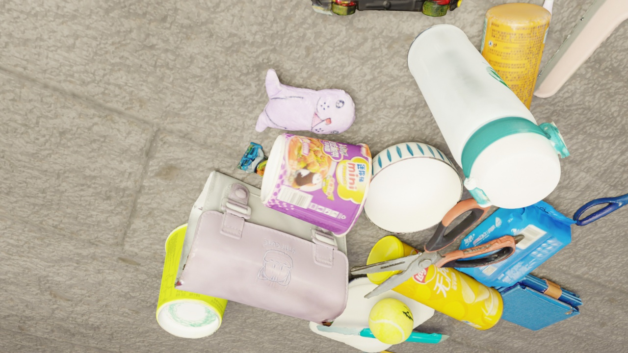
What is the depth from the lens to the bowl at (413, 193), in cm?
54.1
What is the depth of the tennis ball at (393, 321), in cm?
65.8
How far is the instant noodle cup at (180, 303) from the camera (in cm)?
60.2
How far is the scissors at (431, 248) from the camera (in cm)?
56.3
